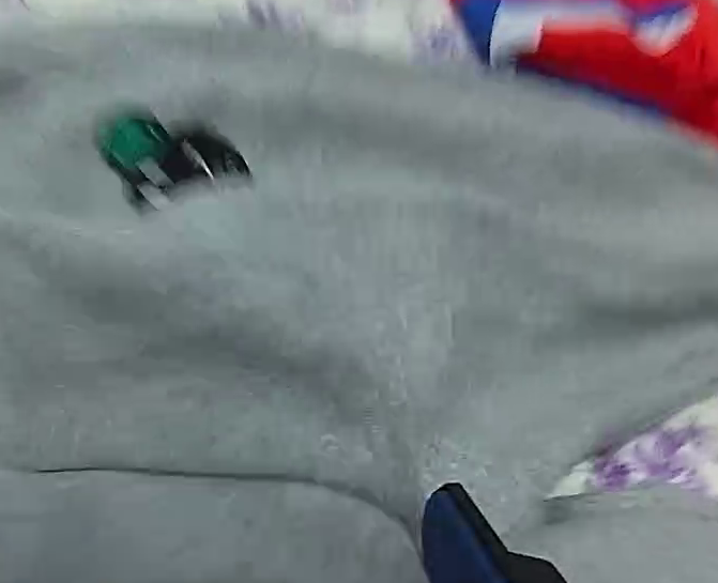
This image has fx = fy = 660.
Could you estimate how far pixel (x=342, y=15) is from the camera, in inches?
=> 12.7
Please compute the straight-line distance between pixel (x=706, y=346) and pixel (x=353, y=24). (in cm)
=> 22.5
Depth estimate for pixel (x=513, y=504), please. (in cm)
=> 17.0
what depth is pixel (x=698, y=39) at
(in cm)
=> 40.0
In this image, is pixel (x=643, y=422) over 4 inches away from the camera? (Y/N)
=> Y.
